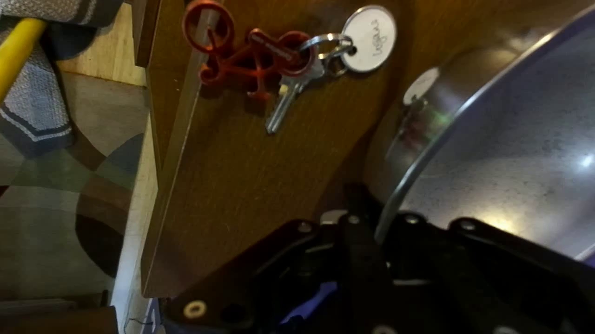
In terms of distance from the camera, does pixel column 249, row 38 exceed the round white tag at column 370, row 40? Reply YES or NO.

NO.

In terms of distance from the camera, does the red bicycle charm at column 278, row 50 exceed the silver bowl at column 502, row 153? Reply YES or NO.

NO.

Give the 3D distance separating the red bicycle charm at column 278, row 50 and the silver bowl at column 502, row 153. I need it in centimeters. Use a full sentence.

Taking depth into account, the red bicycle charm at column 278, row 50 and the silver bowl at column 502, row 153 are 12.9 cm apart.

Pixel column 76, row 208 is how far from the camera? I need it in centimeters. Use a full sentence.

In camera coordinates, pixel column 76, row 208 has a depth of 184.3 cm.

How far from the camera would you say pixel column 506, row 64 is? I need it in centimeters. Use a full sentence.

Seen from the camera, pixel column 506, row 64 lies at a depth of 9.9 cm.

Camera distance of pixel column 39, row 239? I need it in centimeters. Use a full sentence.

In camera coordinates, pixel column 39, row 239 has a depth of 187.7 cm.

